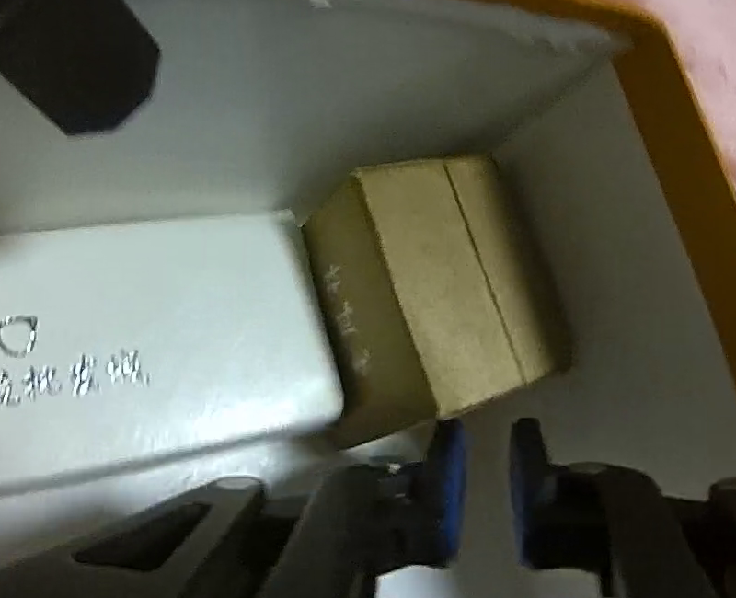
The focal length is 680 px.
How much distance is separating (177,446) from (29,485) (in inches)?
1.36

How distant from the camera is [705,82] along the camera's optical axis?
295mm

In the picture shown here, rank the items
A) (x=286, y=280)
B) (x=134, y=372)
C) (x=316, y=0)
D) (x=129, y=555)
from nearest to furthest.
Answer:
(x=129, y=555)
(x=316, y=0)
(x=134, y=372)
(x=286, y=280)

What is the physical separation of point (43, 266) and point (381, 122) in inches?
3.30

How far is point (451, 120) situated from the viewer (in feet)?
0.51

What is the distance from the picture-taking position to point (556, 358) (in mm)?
161

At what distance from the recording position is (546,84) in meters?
0.15

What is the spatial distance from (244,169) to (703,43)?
10.23 inches

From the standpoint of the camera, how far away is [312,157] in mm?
157

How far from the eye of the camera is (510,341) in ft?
0.51

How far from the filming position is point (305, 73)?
0.12 m

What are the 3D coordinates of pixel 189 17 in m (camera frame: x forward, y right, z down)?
(0.100, -0.029, -0.043)

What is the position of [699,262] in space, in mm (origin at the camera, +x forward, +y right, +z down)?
(131, 68, -7)

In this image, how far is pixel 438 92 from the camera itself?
0.14 metres

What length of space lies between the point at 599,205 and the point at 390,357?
0.06 meters

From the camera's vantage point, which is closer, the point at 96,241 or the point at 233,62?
the point at 233,62

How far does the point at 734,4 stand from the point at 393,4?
0.34 metres

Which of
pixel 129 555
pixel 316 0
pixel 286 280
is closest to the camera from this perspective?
pixel 129 555

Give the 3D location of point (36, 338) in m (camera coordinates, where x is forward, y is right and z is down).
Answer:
(0.138, -0.073, 0.009)

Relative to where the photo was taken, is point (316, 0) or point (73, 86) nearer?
point (73, 86)

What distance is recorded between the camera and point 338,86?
0.13 meters

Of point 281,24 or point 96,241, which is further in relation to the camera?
point 96,241

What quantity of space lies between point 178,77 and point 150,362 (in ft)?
0.21
